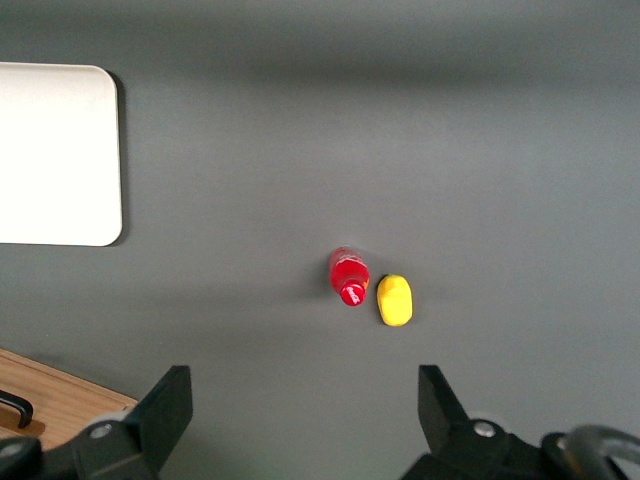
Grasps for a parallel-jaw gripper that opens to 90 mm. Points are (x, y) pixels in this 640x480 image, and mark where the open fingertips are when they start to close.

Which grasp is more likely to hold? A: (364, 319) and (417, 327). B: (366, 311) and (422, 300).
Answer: B

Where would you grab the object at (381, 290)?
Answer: [[370, 300], [415, 294]]

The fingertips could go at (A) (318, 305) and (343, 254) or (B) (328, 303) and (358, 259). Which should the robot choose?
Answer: B

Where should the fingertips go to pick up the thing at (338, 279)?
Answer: [[327, 289], [371, 276]]

